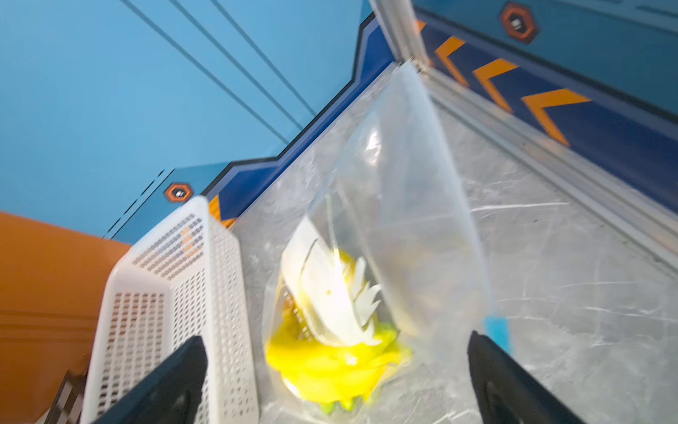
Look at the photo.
sensor-to-spot at (x=553, y=261) distance - 285mm
depth to the spot at (x=223, y=324) - 380mm
the spot at (x=235, y=404) vs the spot at (x=71, y=416) nearer - the spot at (x=235, y=404)
depth gap the spot at (x=111, y=349) vs the spot at (x=150, y=49) - 130mm
